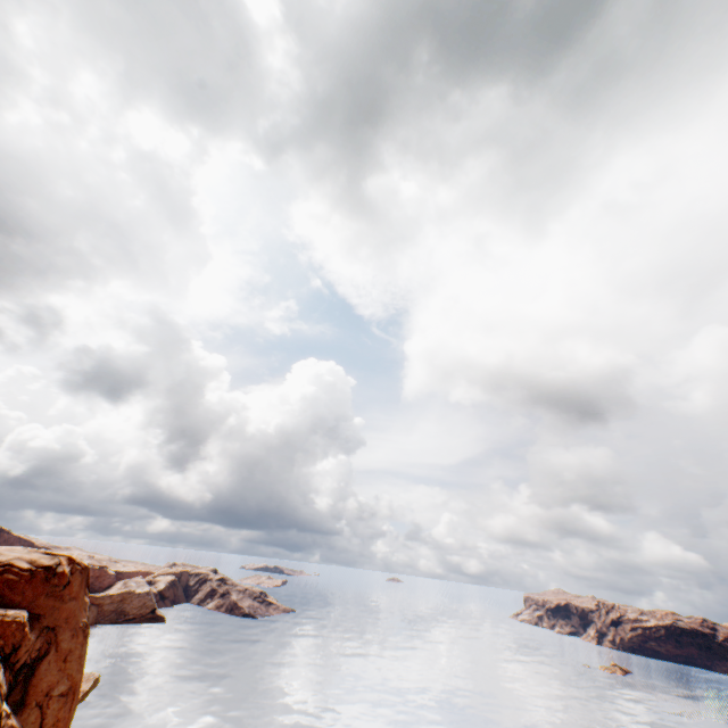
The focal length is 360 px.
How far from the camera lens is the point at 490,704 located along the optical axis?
2731 inches

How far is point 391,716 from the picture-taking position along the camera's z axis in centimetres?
5947

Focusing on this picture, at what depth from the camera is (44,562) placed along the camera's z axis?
3866cm

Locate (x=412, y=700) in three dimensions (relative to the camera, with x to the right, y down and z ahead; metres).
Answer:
(8.88, 61.75, 66.88)

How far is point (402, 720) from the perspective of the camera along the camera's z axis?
191ft

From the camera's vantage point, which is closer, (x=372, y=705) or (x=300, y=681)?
(x=372, y=705)

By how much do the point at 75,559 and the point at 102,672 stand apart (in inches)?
1493

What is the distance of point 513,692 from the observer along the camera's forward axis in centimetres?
7769

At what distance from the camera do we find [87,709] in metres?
50.1

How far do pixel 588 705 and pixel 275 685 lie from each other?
2525 inches

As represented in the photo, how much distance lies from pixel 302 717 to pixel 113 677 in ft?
109

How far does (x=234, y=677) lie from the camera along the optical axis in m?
67.4

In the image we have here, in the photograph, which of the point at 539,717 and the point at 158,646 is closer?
the point at 539,717

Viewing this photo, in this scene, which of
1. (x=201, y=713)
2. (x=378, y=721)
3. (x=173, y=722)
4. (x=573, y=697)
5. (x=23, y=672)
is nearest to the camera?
(x=23, y=672)

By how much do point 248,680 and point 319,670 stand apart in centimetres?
1655

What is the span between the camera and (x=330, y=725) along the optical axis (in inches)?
2126

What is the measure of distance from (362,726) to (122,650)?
52.9 metres

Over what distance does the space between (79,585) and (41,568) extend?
604cm

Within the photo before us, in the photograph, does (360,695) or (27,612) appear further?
(360,695)

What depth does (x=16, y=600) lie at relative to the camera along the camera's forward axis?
3447 cm

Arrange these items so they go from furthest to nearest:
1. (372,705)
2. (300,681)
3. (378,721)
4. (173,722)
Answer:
1. (300,681)
2. (372,705)
3. (378,721)
4. (173,722)

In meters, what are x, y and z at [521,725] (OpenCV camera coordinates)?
(26.79, 61.42, 61.91)

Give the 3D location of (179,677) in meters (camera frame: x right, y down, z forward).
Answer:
(-32.69, 55.42, 64.38)
